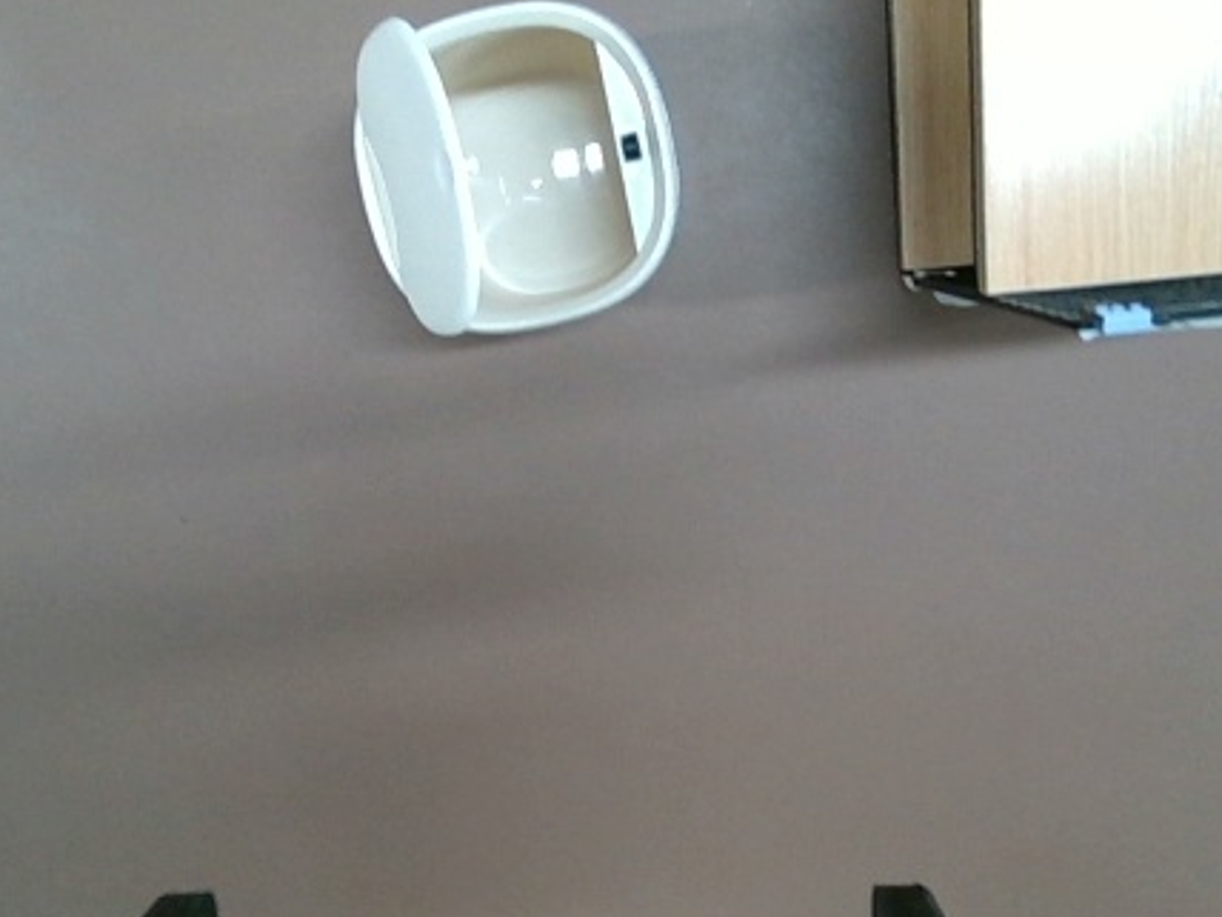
more distant of the white lid / the trash can: trash can
width of the trash can (m): 0.133
